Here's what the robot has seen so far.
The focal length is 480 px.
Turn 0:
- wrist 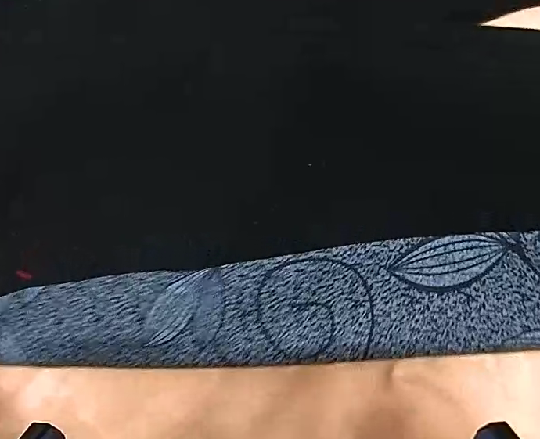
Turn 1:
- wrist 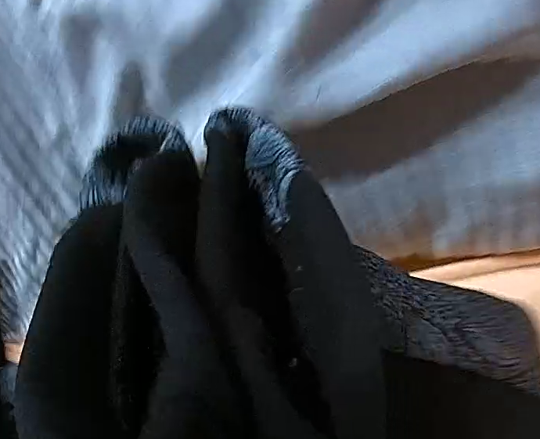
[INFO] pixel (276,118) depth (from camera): 21 cm.
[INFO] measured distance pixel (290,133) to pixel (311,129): 1 cm.
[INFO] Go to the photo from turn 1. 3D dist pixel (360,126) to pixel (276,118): 4 cm.
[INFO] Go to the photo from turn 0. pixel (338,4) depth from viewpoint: 24 cm.
